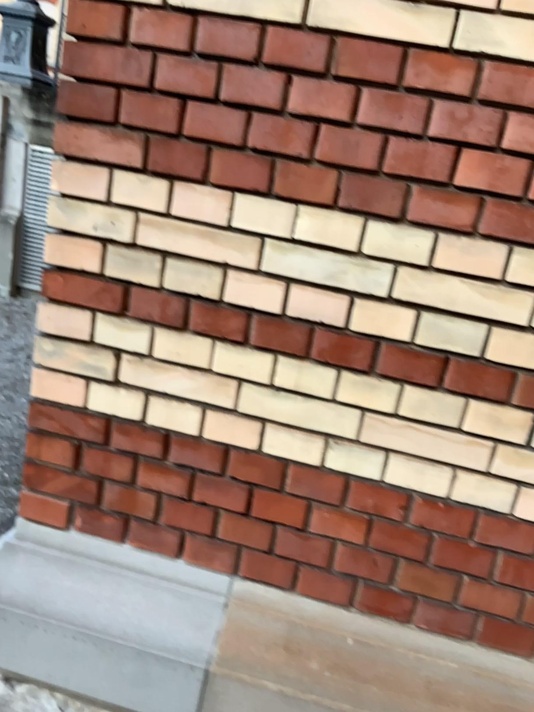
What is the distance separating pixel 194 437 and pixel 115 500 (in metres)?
0.24

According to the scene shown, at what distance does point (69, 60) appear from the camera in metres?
1.31

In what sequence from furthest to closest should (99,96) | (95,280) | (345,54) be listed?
(95,280) > (99,96) > (345,54)

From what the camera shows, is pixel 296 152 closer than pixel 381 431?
Yes

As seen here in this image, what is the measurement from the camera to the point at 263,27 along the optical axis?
1.23 meters

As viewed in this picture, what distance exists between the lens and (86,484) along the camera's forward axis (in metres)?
1.51

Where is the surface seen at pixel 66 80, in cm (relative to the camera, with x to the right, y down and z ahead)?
(-38, -52, 132)

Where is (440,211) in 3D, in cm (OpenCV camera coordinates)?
(30, -25, 124)

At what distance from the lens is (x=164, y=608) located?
147 centimetres

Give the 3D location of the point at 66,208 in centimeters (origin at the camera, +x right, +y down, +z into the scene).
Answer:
(-39, -29, 138)

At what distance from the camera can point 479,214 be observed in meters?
1.23

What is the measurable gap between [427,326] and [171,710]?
95 cm

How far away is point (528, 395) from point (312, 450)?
1.37ft

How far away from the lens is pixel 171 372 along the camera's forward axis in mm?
1406

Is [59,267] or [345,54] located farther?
[59,267]

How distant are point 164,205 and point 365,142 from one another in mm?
388

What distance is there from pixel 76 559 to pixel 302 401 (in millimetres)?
628

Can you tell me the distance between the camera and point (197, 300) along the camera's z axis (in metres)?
1.36

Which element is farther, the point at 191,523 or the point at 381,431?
the point at 191,523

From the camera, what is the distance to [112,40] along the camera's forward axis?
1289 mm

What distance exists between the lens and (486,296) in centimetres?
125

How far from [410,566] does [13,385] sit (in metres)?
3.98

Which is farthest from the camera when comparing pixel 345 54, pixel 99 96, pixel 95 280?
pixel 95 280
